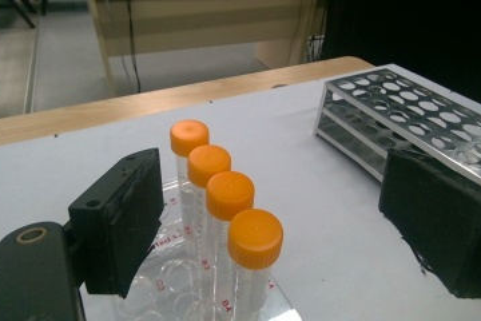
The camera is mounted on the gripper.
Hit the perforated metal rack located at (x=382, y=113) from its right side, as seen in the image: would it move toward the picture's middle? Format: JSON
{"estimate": "yes"}
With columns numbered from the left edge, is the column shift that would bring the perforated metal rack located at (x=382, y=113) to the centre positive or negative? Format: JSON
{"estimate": "negative"}
